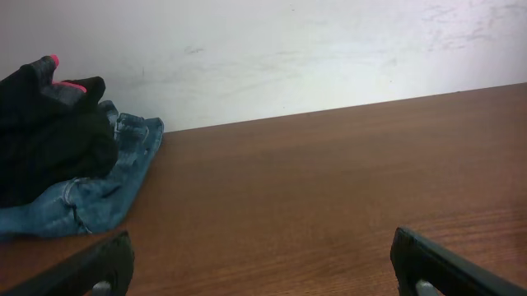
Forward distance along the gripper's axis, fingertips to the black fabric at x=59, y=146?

24 centimetres.

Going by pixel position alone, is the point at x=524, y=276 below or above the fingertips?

Below.

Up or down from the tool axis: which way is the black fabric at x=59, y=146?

Down.

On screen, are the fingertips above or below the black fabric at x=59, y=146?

Below.

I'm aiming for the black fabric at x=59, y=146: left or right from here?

Left.

